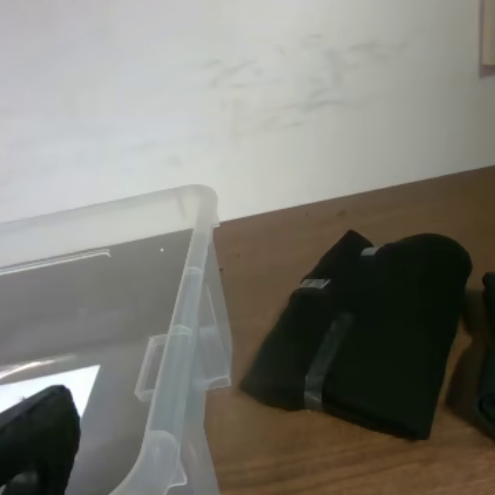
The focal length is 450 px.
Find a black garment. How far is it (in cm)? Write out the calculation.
Position in the image: (395, 297)
Edges: (290, 304), (450, 344)
Size in pixels = √((450 − 290)² + (344 − 304)²) = 165 px
Actual size ≈ 12.4 cm
Depth = focal length × actual size / size in pixels = 450 × 12.4 / 165 = 33.8 cm
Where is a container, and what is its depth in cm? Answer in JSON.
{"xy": [68, 297], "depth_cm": 38.5}
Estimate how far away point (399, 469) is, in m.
0.265
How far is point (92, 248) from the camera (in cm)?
36.5
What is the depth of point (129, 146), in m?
0.572
